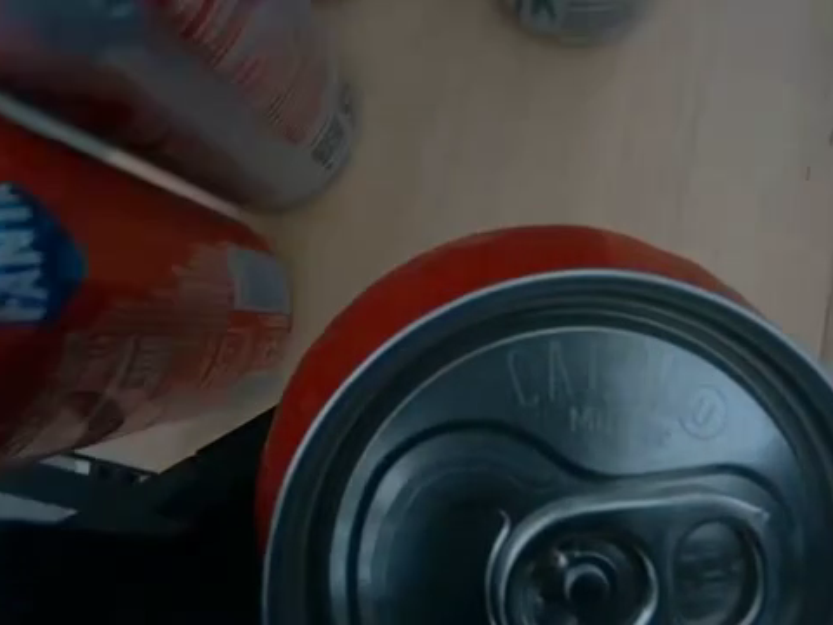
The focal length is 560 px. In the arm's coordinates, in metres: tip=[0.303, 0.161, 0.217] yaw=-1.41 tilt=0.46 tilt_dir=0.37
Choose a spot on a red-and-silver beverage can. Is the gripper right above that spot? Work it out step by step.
Red-and-silver beverage can: pixel (92, 294)
Where the gripper would land: (512, 389)
Error right in the picture ~ -0.064 m
Error up in the picture ~ 0.020 m
Picture right, in the arm's axes = (cos(yaw), sin(yaw)) = (cos(-1.41), sin(-1.41)) = (0.160, -0.987)
Picture up, in the arm's axes = (-sin(yaw), cos(yaw)) = (0.987, 0.160)
Move = error right * picture right + error up * picture up = -0.064 * (0.160, -0.987) + 0.020 * (0.987, 0.160) = (0.009, 0.066) m
Goal = tip + move = (0.303, 0.161) + (0.009, 0.066) = (0.312, 0.227) m
Distance to move = sqrt(0.009**2 + 0.066**2) = 0.067 m
Lined up (within 0.02 m)? 0.067 >= 0.02, so no
